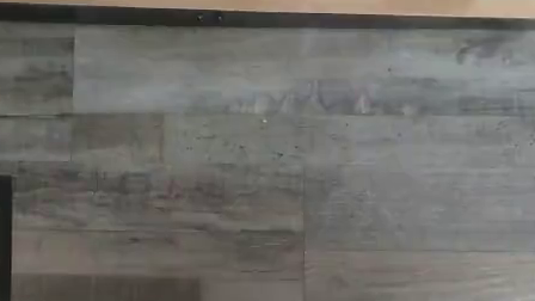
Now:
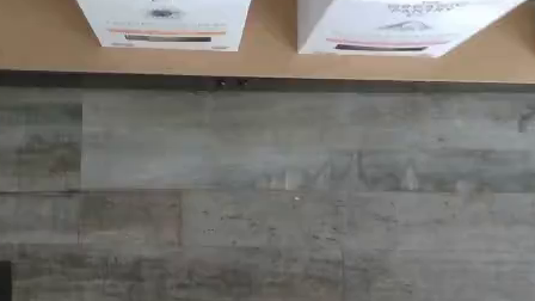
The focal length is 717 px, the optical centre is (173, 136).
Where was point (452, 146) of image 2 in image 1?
[399, 75]
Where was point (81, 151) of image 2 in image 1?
[74, 79]
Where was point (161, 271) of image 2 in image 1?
[145, 184]
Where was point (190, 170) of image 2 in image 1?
[170, 96]
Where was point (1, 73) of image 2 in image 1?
[3, 6]
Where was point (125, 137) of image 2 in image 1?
[113, 68]
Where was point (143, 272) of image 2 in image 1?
[129, 186]
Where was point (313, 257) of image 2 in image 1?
[278, 171]
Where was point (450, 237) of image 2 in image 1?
[396, 153]
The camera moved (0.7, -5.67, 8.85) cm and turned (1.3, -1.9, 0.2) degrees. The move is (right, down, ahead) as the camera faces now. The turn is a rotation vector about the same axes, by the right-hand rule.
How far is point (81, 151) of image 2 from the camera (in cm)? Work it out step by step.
Match in image 1: (74, 79)
Lens distortion: small
Corrected for the turn = (74, 79) rotated by (-1.3, 1.9, -0.2) degrees = (98, 96)
Shift in y = 96 - 151 = -55 px
Pixels from centre = 96 - 136 = -40 px
Depth = (focal length × move down - pixels from centre × move ahead) / shift = (717 × (-5.67) - (-40) × 8.85) / (-55) = (-4065.39 - (-354)) / (-55) = -3711.39 / (-55) = 67.5 cm
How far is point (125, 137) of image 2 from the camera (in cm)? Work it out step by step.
Match in image 1: (113, 68)
Lens distortion: small
Corrected for the turn = (113, 68) rotated by (-1.3, 1.9, -0.2) degrees = (137, 85)
Shift in y = 85 - 137 = -52 px
Pixels from centre = 85 - 136 = -51 px
Depth = (focal length × move down - pixels from centre × move ahead) / shift = (717 × (-5.67) - (-51) × 8.85) / (-52) = (-4065.39 - (-451.35)) / (-52) = -3614.04 / (-52) = 69.5 cm
